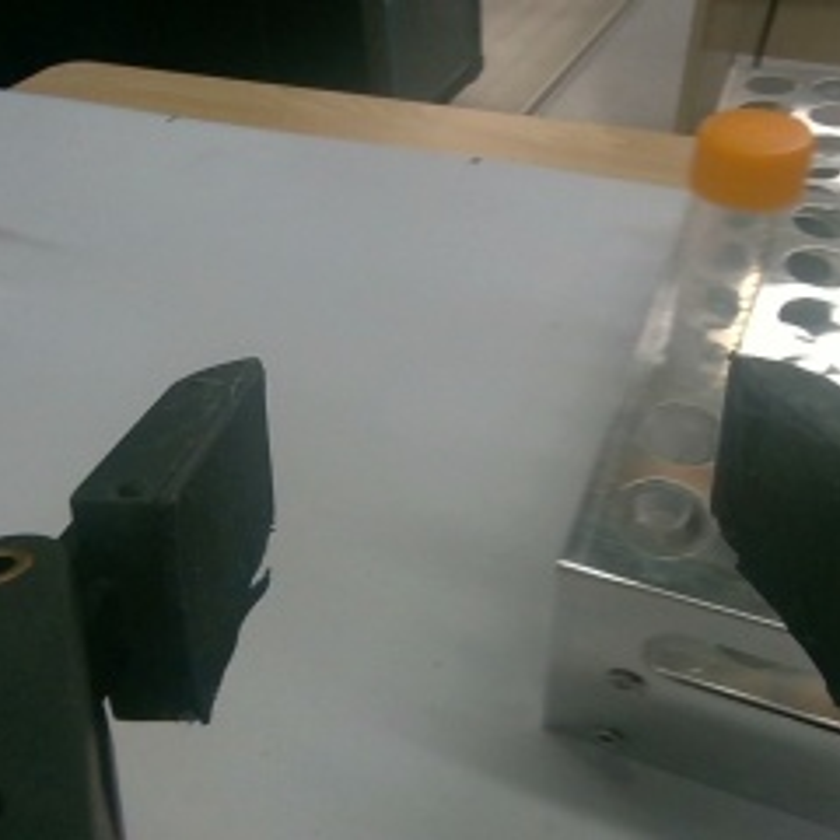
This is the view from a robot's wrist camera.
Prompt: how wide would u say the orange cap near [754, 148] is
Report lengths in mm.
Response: I'd estimate 19mm.

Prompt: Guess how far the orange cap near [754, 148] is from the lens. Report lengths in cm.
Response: Around 13.4cm.

